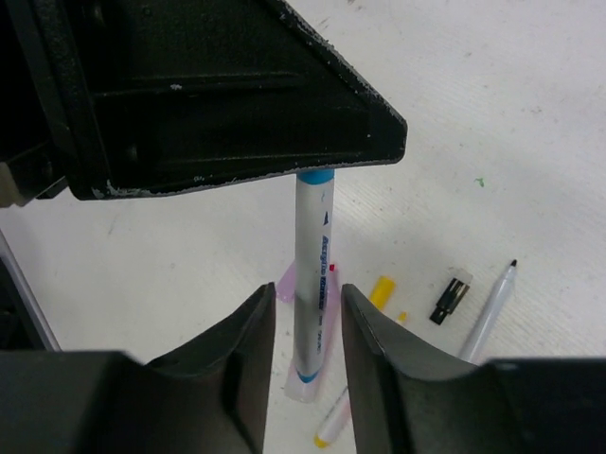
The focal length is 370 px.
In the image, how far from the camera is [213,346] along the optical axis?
0.085 meters

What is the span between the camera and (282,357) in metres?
0.291

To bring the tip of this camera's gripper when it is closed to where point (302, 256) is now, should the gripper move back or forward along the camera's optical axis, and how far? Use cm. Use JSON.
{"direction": "back", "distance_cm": 2.7}

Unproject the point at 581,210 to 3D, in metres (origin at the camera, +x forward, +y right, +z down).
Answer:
(0.248, 0.183, -0.015)

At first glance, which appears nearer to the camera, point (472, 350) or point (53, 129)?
point (53, 129)

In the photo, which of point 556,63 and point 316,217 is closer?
point 316,217

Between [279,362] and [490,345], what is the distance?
0.153 meters

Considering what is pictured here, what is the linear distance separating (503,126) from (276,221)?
195 mm

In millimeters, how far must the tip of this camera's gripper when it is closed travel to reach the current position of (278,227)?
177

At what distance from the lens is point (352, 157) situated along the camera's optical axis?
0.100 meters

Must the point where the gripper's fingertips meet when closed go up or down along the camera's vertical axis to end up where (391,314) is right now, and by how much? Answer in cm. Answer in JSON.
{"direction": "down", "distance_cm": 4.2}

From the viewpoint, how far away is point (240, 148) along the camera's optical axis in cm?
9.3

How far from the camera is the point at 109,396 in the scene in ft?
0.121

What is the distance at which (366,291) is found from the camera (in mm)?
282

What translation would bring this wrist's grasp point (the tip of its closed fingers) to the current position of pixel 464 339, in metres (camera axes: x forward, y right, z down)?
(0.102, 0.106, 0.054)

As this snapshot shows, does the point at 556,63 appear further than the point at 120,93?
Yes

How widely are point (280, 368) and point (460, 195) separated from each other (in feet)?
0.626

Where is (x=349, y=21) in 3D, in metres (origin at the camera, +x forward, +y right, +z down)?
(0.356, 0.038, -0.204)

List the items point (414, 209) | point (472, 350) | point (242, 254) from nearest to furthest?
point (472, 350) < point (414, 209) < point (242, 254)

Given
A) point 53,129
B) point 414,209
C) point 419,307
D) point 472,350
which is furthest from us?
point 414,209

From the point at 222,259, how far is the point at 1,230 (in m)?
0.329

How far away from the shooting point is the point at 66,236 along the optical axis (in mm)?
412

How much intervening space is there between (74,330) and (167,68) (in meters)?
0.381

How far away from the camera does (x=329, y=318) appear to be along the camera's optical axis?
0.929ft

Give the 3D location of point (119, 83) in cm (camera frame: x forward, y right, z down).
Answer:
(7.9, -4.1, -3.2)

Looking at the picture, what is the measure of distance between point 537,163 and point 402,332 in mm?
232

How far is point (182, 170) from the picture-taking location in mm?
91
